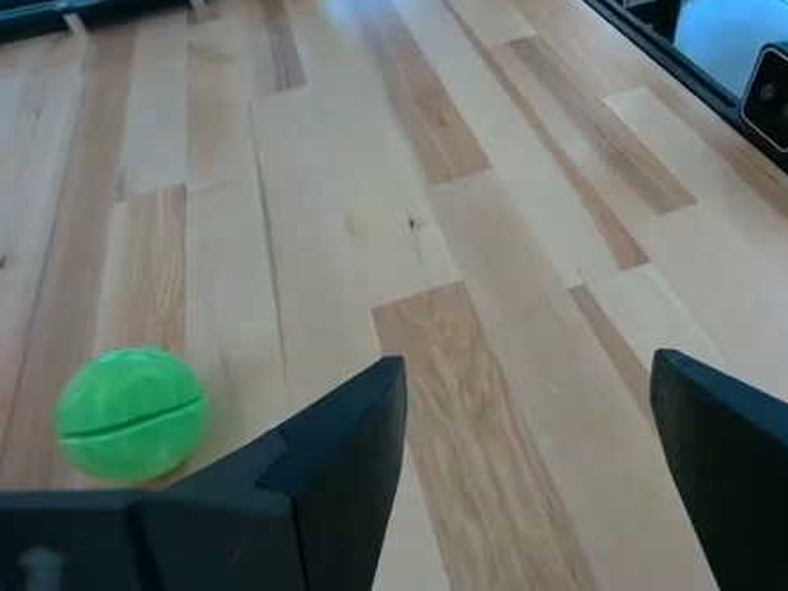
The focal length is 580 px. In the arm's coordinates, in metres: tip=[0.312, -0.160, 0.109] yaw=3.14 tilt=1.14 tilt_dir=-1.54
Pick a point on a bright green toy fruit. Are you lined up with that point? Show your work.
Bright green toy fruit: at (131, 411)
Where the gripper would land if lowered vertically: (529, 583)
Offset right in the image ≈ -0.139 m
Offset up in the image ≈ 0.047 m
Image right, in the arm's axes = (cos(yaw), sin(yaw)) = (cos(3.14), sin(3.14)) = (-1.000, 0.002)
Image up, in the arm's axes = (-sin(yaw), cos(yaw)) = (-0.002, -1.000)
Move = offset right × image right + offset up × image up = -0.139 × (-1.000, 0.002) + 0.047 × (-0.002, -1.000) = (0.139, -0.047) m
Target = tip + move = (0.312, -0.160) + (0.139, -0.047) = (0.451, -0.207) m
Length of the move = √(0.139² + (-0.047)²) = 0.147 m
Lined up (within 0.02 m)? 0.147 ≥ 0.02, so no
